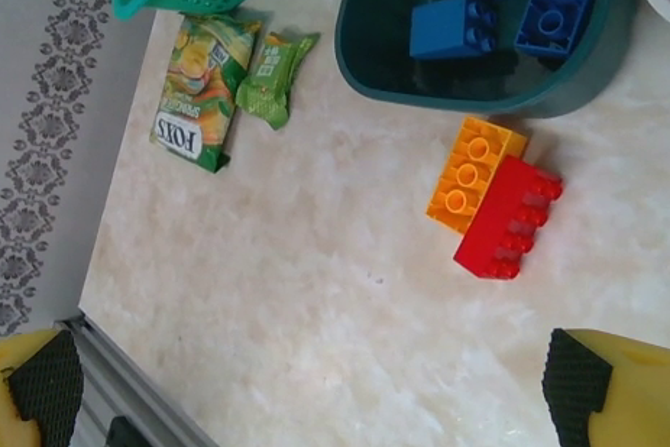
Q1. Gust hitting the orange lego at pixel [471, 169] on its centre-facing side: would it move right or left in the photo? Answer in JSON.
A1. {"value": "right"}

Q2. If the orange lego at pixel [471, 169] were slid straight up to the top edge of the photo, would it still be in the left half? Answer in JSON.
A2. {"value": "no"}

